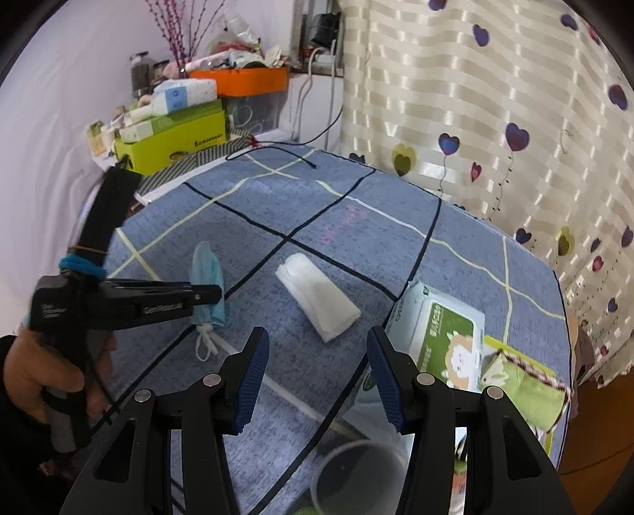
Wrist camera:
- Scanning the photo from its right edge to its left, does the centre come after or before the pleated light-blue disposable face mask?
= before
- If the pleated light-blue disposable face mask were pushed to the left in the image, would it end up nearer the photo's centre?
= no
